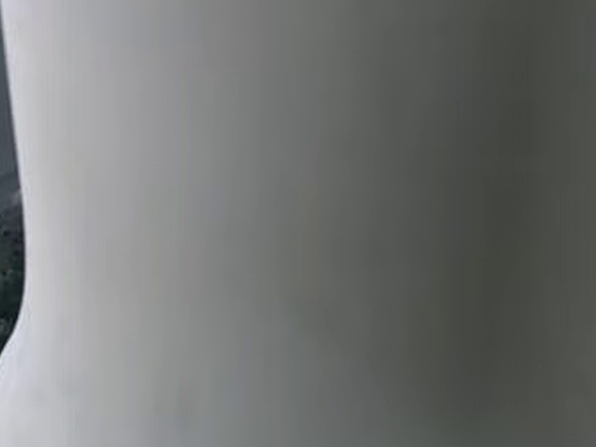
Question: Compute the depth of the leg at 328,88 in camera coordinates. Answer in mm. No need to be exact.
Answer: About 53mm

Question: distance from camera to pixel 99,422? Answer in mm. No need to be exact.
Answer: About 62mm

Question: Straight-line distance, pixel 99,422 to the leg at 328,88? Answer in mm. No need to be exact.
Answer: About 34mm

